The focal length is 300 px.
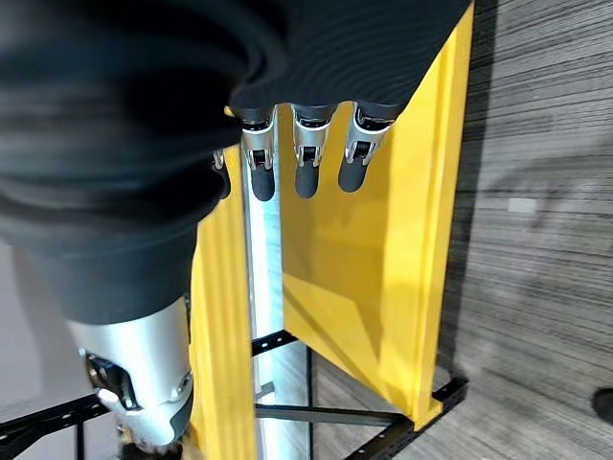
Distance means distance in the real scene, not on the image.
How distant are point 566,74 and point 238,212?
0.495 metres

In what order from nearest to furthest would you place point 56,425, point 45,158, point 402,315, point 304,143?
point 45,158, point 304,143, point 402,315, point 56,425

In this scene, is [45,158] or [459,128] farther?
[459,128]

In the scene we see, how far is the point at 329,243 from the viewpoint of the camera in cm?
61.9

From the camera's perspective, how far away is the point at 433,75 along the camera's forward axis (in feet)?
1.326

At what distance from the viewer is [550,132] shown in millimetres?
436

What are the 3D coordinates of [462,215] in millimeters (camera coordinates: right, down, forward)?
(309, -54, 551)

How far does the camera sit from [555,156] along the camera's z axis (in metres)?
0.436

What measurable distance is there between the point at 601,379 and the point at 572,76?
0.431 meters

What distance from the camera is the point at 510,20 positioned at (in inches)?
17.76

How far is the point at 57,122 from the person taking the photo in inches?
1.53

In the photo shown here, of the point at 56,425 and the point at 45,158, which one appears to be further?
the point at 56,425

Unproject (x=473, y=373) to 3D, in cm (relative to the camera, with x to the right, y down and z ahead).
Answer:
(34.6, 24.5, 57.8)

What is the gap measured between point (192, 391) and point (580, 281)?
1.855 feet

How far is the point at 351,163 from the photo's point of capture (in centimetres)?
15.7

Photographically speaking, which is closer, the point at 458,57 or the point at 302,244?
the point at 458,57

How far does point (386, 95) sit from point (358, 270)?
496mm

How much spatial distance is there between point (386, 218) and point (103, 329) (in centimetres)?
47.6

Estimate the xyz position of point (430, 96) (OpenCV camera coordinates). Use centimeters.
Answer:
(18.7, -20.0, 41.0)

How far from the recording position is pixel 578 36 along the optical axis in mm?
392

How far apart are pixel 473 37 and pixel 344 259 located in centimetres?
42.7

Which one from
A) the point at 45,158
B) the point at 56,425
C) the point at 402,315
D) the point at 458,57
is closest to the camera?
the point at 45,158

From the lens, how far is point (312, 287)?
69.2cm
